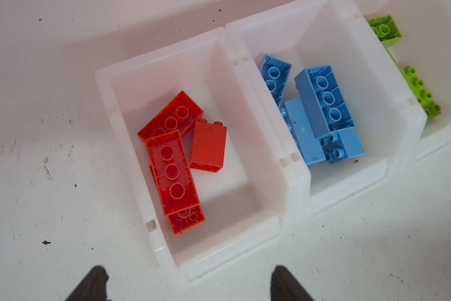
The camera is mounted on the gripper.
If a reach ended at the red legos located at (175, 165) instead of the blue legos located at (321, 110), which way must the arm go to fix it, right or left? right
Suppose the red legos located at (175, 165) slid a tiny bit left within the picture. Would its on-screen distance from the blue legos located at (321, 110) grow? yes
